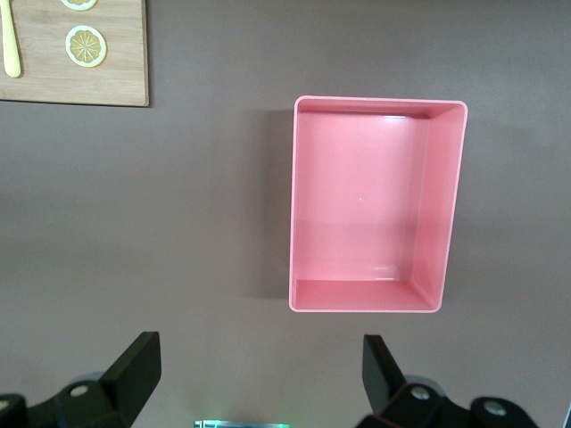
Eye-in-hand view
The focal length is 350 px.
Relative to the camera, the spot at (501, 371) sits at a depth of 683mm.
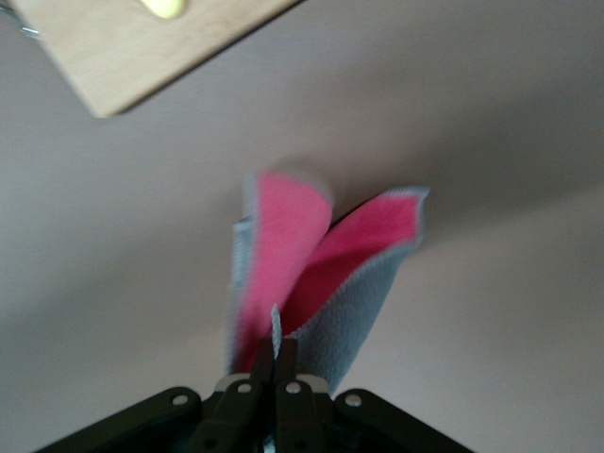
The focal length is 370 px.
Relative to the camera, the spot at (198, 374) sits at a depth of 366mm.
